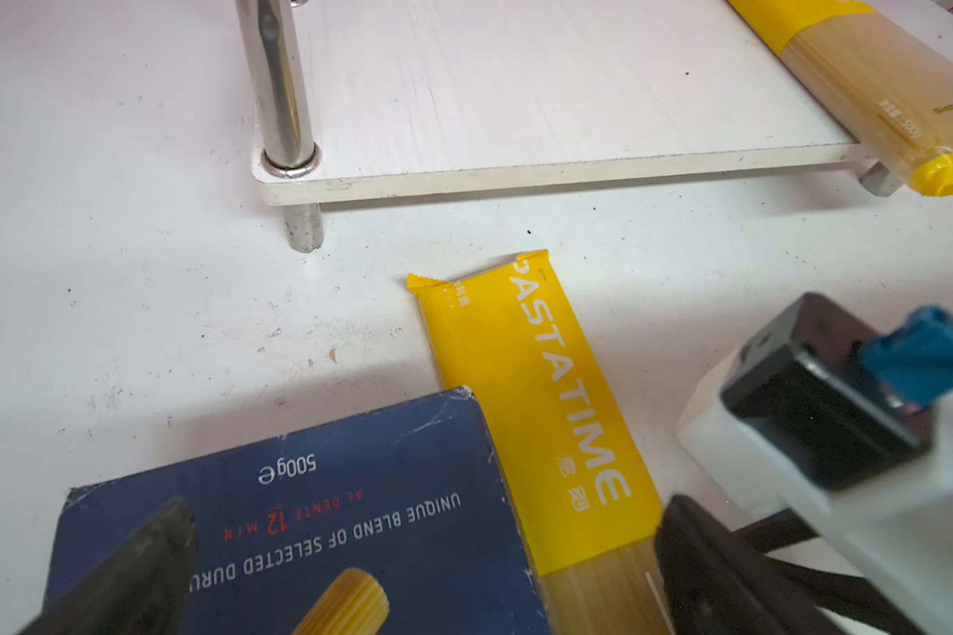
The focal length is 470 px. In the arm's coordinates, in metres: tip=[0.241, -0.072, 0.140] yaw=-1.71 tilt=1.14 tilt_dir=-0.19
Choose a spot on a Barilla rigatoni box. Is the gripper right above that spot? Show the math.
Barilla rigatoni box: pixel (330, 540)
Where the gripper would land: (400, 575)
Error right in the picture ≈ -0.022 m
Error up in the picture ≈ 0.008 m
Picture right, in the arm's axes = (cos(yaw), sin(yaw)) = (cos(-1.71), sin(-1.71)) = (-0.139, -0.990)
Picture up, in the arm's axes = (-sin(yaw), cos(yaw)) = (0.990, -0.139)
Move = error right * picture right + error up * picture up = -0.022 * (-0.139, -0.990) + 0.008 * (0.990, -0.139) = (0.011, 0.021) m
Target = tip + move = (0.241, -0.072) + (0.011, 0.021) = (0.252, -0.051) m
Length of the move = sqrt(0.011^2 + 0.021^2) = 0.024 m
Lined up (within 0.02 m)? 0.024 >= 0.02, so no
